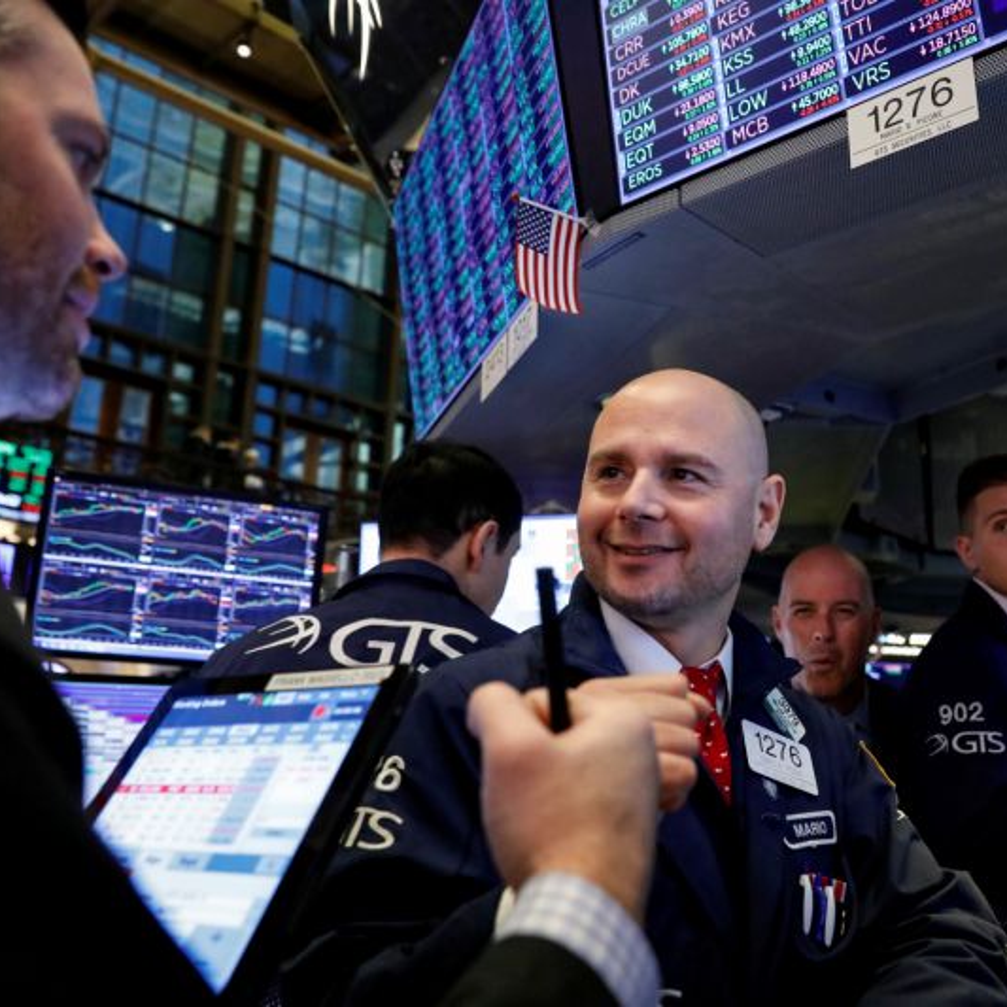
distance from the blue trading jacket at (711, 858) to point (849, 74) is roughly 1.01 metres
distance from the red patterned tie at (713, 726) to the black pen at (552, 648) is roughly 0.53 metres
distance from point (660, 182) to the workstation screen at (165, 569) is roughly 1.13 metres
distance from point (101, 607) to point (705, 140) is roughly 1.29 metres
